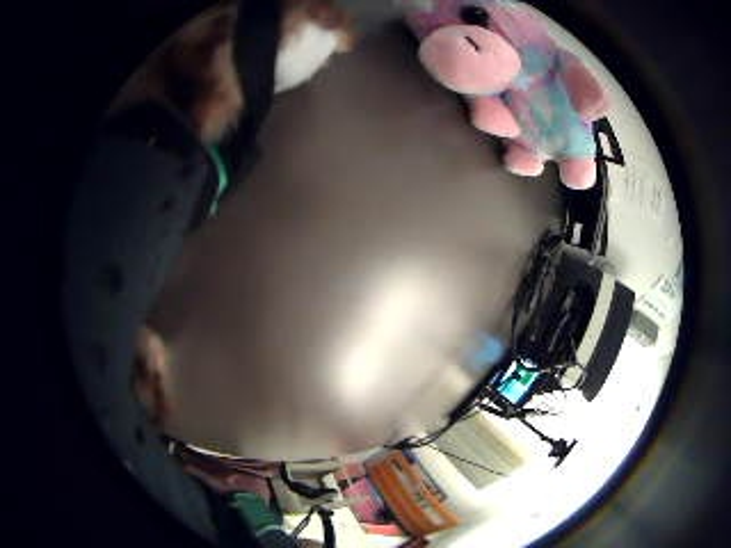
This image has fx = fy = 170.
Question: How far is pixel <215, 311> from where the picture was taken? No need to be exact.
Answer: 4 centimeters

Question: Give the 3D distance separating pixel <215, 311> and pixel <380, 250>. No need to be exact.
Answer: 6 centimeters

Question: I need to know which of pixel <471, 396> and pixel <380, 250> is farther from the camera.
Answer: Pixel <471, 396>

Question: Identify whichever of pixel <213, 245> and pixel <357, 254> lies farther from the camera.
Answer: Pixel <357, 254>

